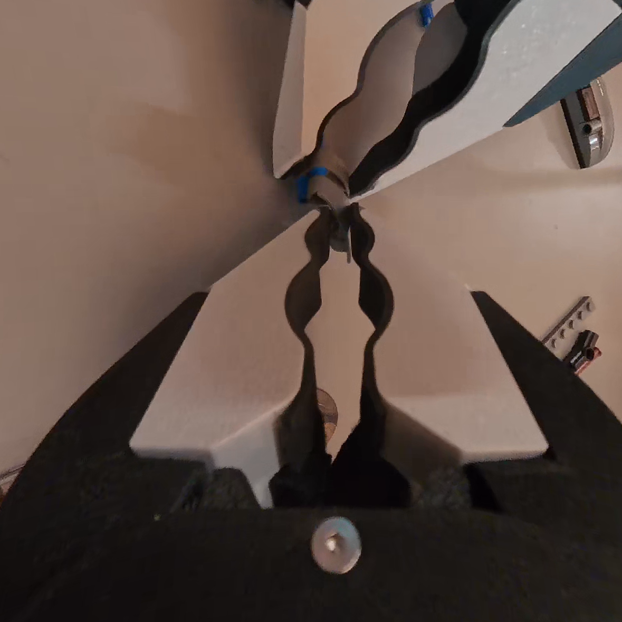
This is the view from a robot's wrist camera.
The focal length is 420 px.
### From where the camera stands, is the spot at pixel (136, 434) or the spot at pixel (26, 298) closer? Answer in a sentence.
It looks like the spot at pixel (136, 434) is nearer.

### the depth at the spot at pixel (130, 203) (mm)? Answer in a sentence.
That's 144 mm.

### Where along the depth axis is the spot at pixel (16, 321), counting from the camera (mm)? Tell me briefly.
137 mm.

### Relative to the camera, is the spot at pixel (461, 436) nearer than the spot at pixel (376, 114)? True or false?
True

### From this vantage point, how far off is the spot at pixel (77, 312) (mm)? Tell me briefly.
142 mm, roughly.

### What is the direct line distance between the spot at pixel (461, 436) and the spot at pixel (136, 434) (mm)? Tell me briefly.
About 50 mm, straight-line.

